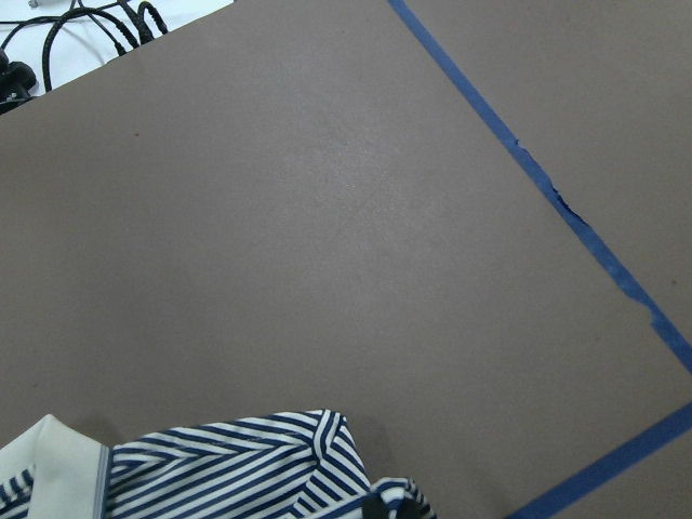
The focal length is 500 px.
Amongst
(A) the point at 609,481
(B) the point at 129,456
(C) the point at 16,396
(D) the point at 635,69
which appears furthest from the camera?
(D) the point at 635,69

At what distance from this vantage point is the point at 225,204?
0.327 metres

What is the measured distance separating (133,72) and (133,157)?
0.255ft

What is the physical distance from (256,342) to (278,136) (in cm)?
14.2

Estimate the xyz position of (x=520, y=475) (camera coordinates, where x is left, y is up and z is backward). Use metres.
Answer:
(-0.086, -0.108, -0.248)

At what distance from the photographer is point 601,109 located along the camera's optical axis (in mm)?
321

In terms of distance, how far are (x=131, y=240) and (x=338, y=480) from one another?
0.650ft

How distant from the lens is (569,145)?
12.37 inches

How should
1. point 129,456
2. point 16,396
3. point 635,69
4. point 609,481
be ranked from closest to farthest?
point 609,481, point 129,456, point 16,396, point 635,69

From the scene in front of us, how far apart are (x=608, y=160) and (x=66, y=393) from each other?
0.353m

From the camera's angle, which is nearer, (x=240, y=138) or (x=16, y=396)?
(x=16, y=396)

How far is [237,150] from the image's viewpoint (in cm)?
34.3

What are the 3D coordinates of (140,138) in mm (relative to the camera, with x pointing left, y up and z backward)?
(148, 85, -356)

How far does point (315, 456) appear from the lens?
0.257 m

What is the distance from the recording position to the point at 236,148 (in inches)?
13.51

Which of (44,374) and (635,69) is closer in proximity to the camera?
(44,374)

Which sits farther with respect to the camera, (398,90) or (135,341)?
(398,90)

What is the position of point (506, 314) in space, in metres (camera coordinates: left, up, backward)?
(-0.089, -0.031, -0.279)

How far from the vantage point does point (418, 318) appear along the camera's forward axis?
0.284 meters

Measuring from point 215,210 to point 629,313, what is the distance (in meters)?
0.253

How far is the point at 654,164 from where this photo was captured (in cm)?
30.2

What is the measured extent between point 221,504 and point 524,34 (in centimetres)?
35.4

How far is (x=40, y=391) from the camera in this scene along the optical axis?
29.3 cm
